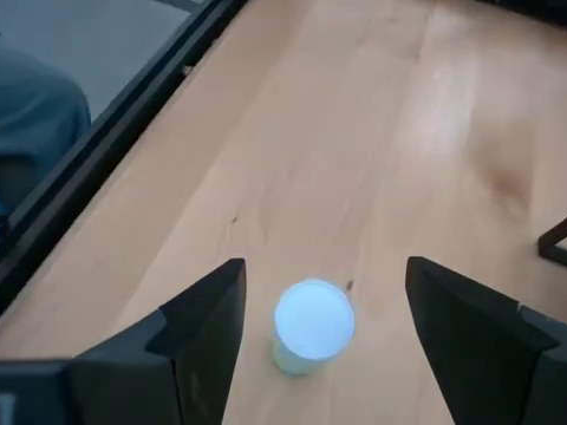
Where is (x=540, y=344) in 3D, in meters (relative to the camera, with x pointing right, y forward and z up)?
(0.042, 0.060, -0.021)

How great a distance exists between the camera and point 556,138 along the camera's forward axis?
0.26m

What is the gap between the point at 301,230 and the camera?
0.21 meters

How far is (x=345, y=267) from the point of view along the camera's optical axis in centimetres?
20.1

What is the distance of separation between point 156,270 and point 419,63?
9.29 inches

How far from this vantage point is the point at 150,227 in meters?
0.20

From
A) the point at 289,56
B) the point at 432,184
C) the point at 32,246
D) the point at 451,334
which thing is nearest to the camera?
the point at 451,334

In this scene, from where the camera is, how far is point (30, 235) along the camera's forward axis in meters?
0.20

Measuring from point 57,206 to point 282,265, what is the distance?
12.3 centimetres

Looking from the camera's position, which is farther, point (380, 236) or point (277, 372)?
point (380, 236)

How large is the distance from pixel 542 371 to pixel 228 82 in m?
0.24

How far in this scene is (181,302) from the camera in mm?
77

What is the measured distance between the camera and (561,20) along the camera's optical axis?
31.8 cm

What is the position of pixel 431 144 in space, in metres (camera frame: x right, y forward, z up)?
(0.097, 0.247, 0.044)

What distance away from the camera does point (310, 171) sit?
22.9 cm

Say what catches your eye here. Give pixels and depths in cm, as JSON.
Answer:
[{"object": "green-tinted bottle", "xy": [313, 324], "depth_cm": 12.4}]

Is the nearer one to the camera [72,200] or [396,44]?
[72,200]

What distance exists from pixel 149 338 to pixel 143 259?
0.14 metres
